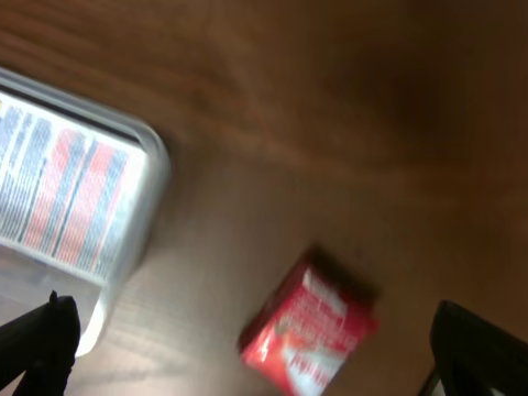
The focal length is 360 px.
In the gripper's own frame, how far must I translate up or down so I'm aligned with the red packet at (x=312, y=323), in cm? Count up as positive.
-11.9
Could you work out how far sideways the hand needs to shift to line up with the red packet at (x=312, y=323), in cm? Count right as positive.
4.2
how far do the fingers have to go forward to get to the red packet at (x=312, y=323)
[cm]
12.4
